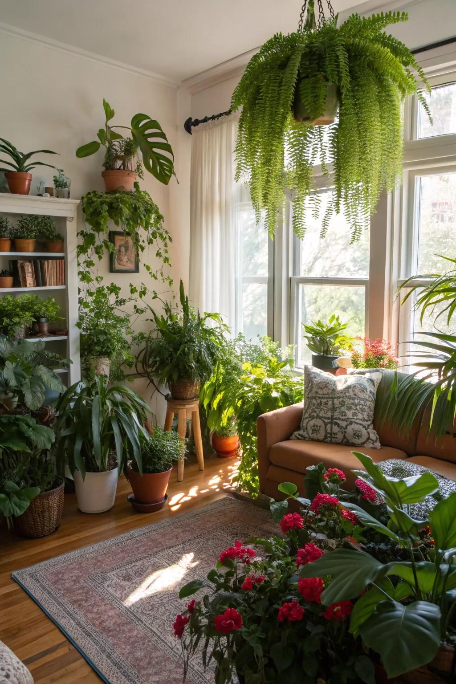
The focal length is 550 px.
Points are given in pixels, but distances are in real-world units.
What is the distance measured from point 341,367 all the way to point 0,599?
2.27 meters

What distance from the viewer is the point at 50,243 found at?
3.67 m

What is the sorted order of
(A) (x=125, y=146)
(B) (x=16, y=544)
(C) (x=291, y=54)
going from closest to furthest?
(C) (x=291, y=54) < (B) (x=16, y=544) < (A) (x=125, y=146)

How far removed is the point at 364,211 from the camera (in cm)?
160

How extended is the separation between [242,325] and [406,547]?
10.7 ft

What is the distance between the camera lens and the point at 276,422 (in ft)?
10.7

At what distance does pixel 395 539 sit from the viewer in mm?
1300

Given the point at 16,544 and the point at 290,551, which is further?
the point at 16,544

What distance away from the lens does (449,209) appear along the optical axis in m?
3.22

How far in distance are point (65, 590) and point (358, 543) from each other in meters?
1.68

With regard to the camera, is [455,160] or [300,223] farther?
[455,160]

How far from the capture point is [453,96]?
3.15 metres

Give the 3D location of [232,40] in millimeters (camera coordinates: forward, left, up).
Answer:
(3789, -32, 2066)

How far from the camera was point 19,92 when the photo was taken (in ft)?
12.1

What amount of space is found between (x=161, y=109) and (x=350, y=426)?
3.06m

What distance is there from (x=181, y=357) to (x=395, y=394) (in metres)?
2.20

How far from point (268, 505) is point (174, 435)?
0.74 metres

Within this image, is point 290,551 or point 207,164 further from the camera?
point 207,164

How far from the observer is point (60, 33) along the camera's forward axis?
12.0 ft

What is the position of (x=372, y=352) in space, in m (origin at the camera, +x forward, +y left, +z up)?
(3.36, -0.87, -0.07)

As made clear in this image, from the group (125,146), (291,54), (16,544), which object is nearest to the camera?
(291,54)

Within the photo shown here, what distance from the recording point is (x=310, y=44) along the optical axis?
1439 millimetres

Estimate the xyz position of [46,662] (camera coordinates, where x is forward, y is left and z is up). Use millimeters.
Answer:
(2113, 692, -1227)
